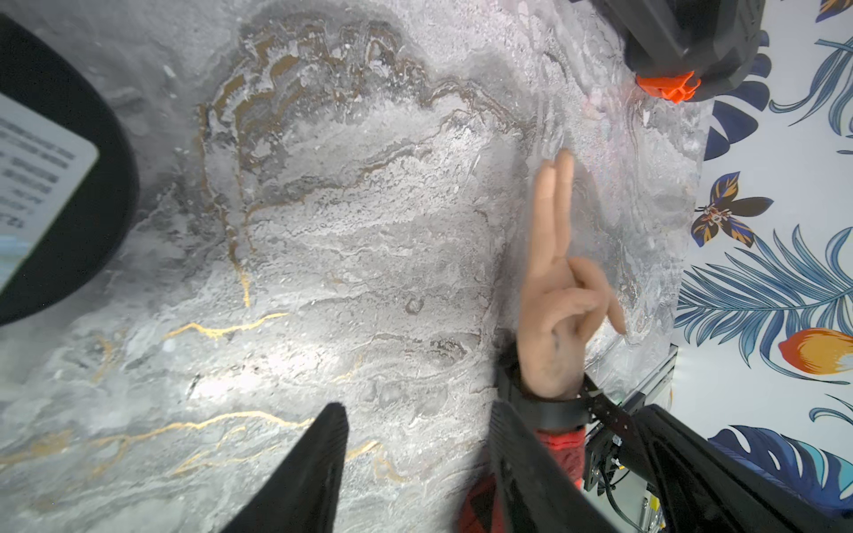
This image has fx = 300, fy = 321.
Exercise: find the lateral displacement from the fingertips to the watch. right by 9.9 cm
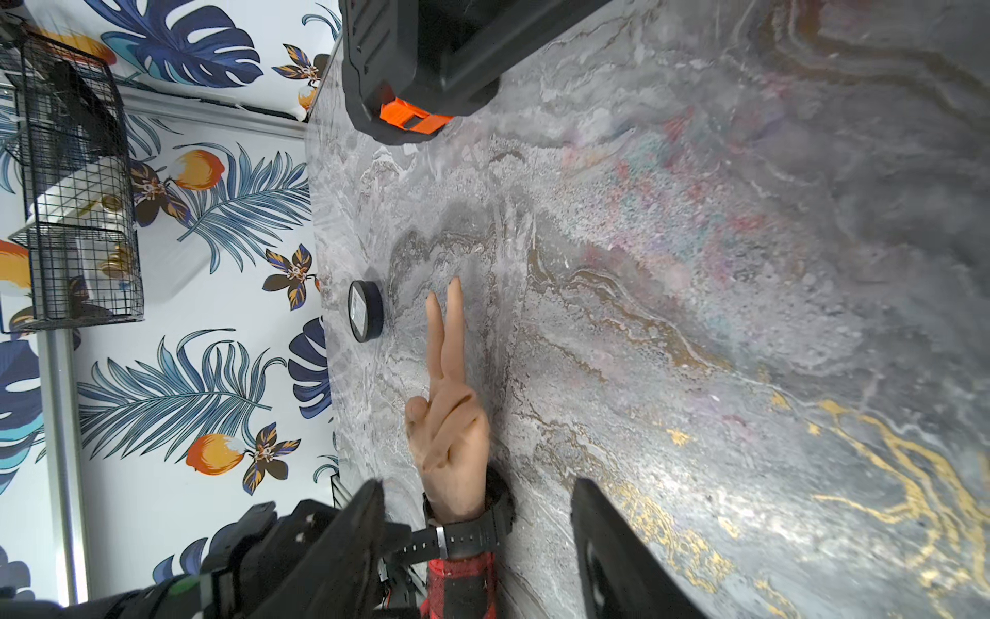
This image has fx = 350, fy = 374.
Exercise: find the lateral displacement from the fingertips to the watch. left by 1.6 cm
